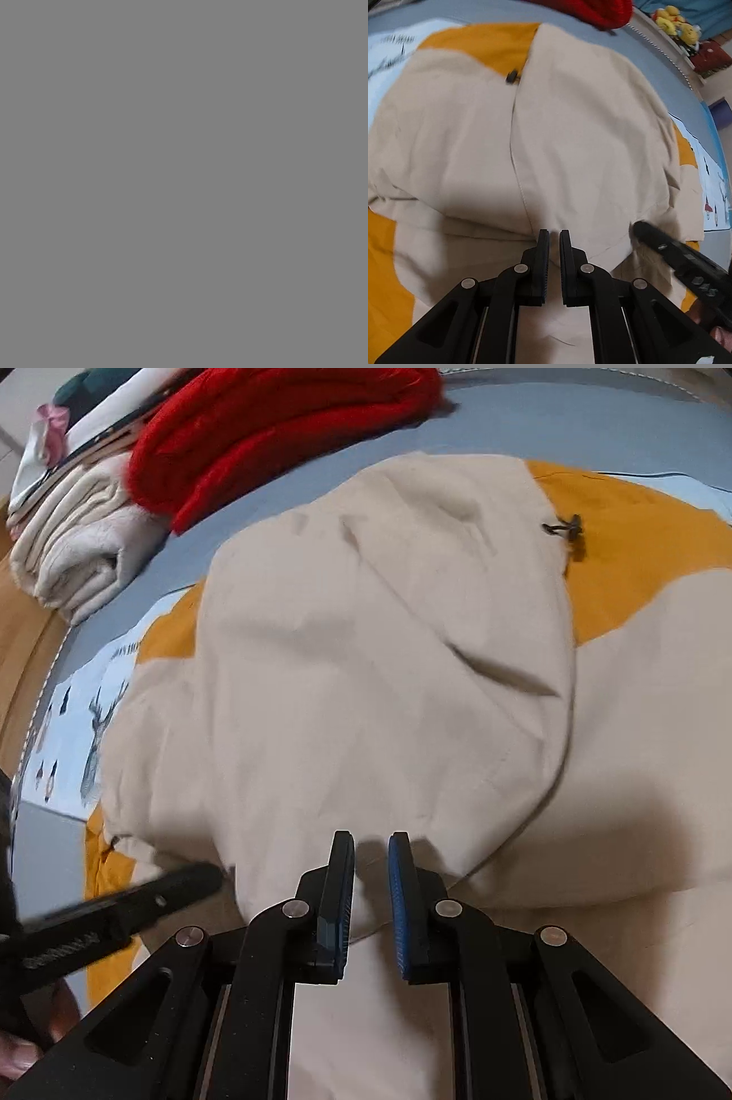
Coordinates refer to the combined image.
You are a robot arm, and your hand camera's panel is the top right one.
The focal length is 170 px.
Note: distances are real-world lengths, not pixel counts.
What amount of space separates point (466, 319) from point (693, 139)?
0.676 m

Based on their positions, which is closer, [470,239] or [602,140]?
[470,239]

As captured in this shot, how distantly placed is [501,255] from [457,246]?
3.9 centimetres

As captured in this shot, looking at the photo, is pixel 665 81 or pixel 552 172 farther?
pixel 665 81

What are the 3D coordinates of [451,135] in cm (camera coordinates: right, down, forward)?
(-8.8, -4.2, 13.2)

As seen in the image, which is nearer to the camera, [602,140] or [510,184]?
[510,184]

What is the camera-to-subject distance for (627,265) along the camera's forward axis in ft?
0.583

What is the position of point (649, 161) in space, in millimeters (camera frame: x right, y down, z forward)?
(117, -25, 178)

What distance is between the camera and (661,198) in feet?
0.591

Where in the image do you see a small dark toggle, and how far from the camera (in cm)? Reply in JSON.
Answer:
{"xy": [511, 77], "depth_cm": 16.2}

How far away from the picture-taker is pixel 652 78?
41.0cm

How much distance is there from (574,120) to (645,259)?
179 mm

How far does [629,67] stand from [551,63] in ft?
0.530

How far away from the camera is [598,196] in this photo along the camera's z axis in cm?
15.2

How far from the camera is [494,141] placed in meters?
0.146

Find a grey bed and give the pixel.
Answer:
(478, 15)

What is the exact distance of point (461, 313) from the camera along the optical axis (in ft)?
0.145

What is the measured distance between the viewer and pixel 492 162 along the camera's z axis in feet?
0.461

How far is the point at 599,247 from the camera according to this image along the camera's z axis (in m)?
0.149
